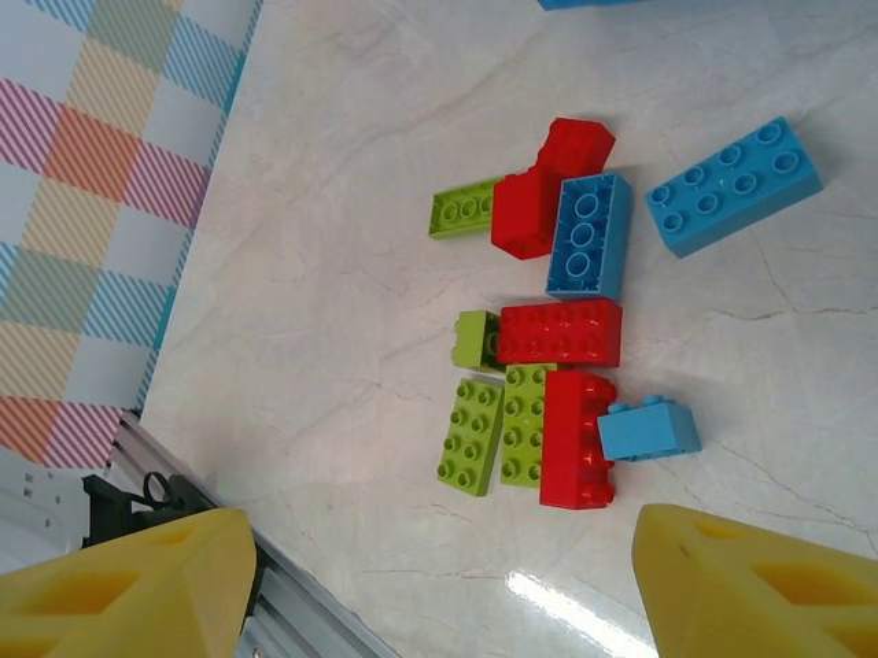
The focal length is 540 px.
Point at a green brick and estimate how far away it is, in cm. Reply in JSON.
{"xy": [473, 432], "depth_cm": 31.3}
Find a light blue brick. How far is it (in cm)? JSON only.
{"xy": [763, 172], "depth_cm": 22.7}
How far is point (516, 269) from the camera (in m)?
0.329
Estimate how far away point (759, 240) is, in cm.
24.0
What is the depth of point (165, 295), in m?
0.739
